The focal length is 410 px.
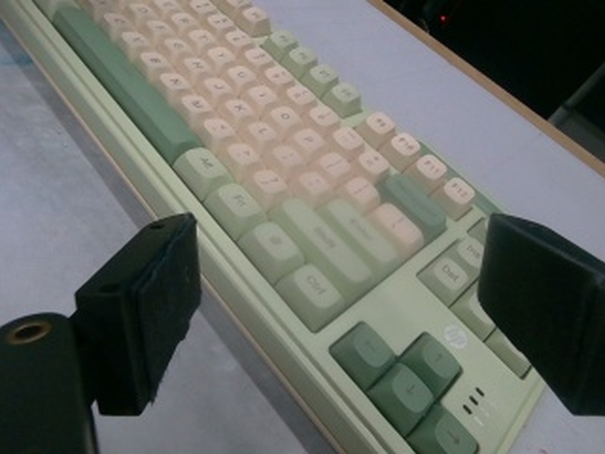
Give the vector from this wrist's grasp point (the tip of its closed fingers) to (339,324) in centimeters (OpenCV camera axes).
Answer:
(0.4, 3.0, 4.0)

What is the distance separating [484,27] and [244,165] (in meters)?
1.829

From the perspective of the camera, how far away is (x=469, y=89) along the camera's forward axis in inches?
15.99

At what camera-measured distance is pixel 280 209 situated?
17.1 centimetres

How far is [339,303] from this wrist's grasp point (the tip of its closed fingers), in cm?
4.6

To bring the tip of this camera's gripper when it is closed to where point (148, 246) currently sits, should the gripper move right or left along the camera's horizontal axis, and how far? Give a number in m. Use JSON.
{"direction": "left", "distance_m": 0.040}

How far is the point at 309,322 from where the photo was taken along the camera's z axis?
14.9 cm

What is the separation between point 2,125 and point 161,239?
159 millimetres

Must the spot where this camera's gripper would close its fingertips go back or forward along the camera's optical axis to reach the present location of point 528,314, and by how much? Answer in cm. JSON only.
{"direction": "back", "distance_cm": 2.9}

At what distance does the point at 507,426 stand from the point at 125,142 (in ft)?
0.623

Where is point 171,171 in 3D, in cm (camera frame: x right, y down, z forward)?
(-5.6, -2.4, 17.6)

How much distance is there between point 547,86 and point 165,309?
1763 millimetres

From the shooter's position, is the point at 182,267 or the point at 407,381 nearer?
the point at 182,267

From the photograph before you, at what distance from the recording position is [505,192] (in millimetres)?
302

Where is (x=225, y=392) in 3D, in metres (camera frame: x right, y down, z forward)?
(-0.027, 0.059, 0.146)

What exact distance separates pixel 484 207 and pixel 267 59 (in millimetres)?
147

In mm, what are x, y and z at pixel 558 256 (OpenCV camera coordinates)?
(48, 5, 76)

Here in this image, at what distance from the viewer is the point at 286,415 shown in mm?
148

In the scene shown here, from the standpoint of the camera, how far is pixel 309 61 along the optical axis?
0.808 ft

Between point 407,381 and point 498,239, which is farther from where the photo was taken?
point 407,381

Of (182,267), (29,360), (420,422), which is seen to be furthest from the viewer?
(420,422)

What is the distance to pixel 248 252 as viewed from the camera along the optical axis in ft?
0.525

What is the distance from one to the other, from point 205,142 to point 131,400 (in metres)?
0.138

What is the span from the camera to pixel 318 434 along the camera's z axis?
0.483 feet

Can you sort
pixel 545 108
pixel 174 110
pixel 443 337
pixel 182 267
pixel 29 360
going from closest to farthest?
1. pixel 29 360
2. pixel 182 267
3. pixel 443 337
4. pixel 174 110
5. pixel 545 108

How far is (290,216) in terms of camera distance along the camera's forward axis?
0.170 meters

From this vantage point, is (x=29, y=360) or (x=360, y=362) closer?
(x=29, y=360)
